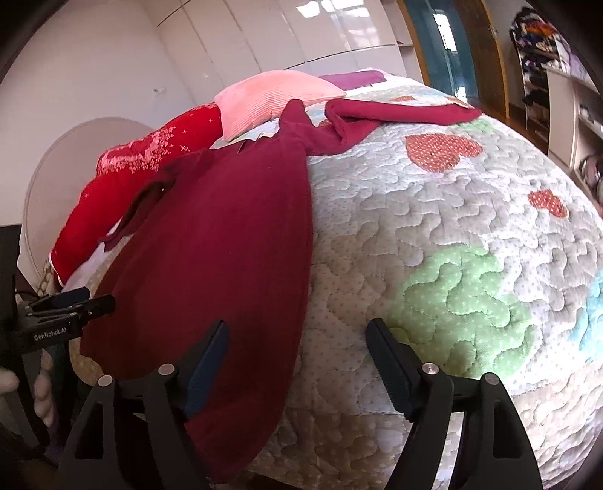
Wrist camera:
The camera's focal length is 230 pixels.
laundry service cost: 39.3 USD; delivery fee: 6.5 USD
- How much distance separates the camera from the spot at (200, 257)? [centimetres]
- approx. 19.8 centimetres
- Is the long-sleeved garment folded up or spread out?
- The garment is spread out.
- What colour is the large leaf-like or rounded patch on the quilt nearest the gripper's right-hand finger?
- Light green
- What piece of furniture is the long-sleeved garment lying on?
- It is lying on a bed with a quilted cover.
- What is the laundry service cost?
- 39.3 USD
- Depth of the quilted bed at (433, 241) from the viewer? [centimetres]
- approx. 13.0 centimetres
